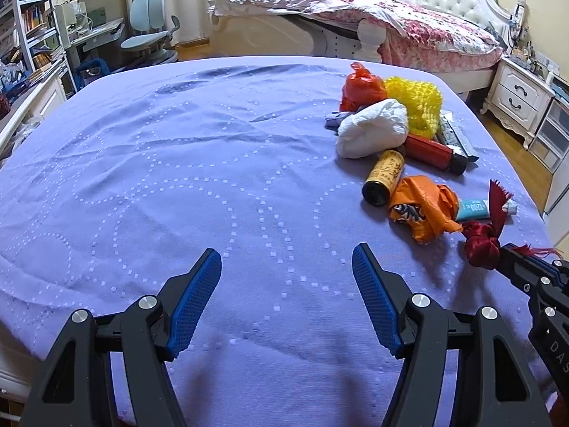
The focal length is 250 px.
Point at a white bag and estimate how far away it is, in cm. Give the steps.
Position in the image: (380, 126)
Edge pixels: (365, 108), (377, 152)
Span in the image = √((377 − 365)² + (152 − 108)²) = 46 px
Actual span ≈ 3.8 cm
Distance from the camera = focal length × actual span / span in the image = 250 × 3.8 / 46 = 20.7 cm
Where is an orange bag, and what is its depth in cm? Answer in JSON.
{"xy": [364, 88], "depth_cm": 20.9}
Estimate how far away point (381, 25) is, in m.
0.586
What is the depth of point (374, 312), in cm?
8.1
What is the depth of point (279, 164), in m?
0.220
